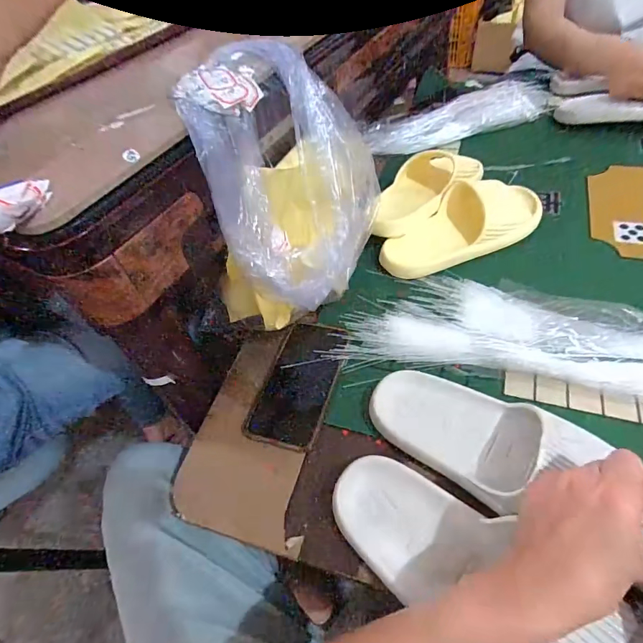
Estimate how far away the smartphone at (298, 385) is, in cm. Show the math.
Edges: (320, 326), (273, 442)
Actual size across the view ~ 14.6 cm
Size in the image = sqrt((320 - 273)**2 + (442 - 326)**2) = 125 px
Focal length ~ 410 px
Distance from the camera = focal length * actual size / size in the image = 410 * 14.6 / 125 = 47.9 cm
